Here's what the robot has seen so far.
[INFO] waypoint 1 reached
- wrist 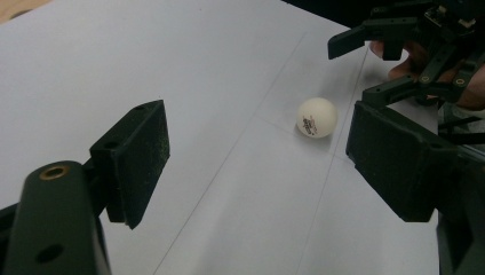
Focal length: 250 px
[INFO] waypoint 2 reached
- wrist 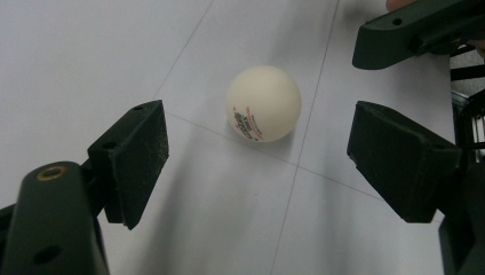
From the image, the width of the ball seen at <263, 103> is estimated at 37 mm.
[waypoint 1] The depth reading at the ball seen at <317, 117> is 232 mm.
